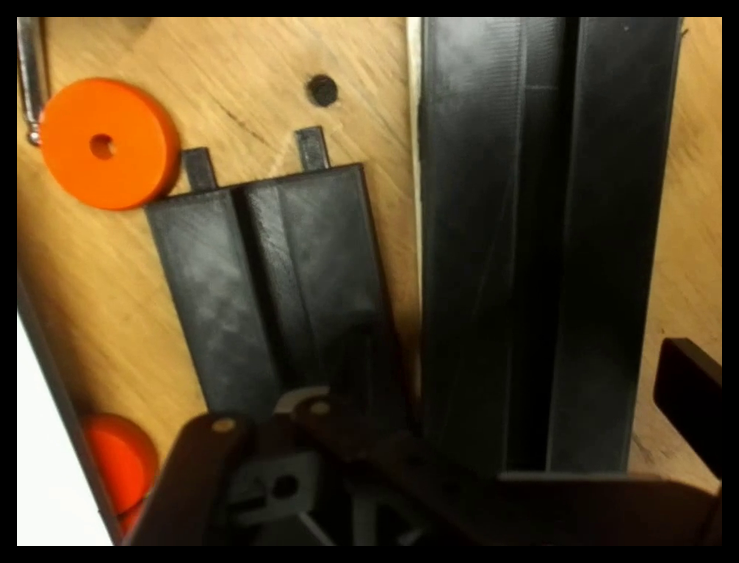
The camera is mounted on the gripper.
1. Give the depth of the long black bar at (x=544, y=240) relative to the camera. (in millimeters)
145mm from the camera.
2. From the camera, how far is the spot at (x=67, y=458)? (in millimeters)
It's about 175mm away.
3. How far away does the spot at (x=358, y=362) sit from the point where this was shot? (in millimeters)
139mm.
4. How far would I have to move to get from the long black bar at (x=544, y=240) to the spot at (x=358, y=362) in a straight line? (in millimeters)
I get 60mm.
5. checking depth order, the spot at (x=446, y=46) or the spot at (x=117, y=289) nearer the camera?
The spot at (x=446, y=46) is the nearer one.
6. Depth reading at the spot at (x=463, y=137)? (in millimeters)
It's about 131mm away.
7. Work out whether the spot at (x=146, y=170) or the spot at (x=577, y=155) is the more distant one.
The spot at (x=146, y=170) is further.
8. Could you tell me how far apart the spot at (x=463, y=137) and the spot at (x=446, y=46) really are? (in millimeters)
Roughly 21mm.
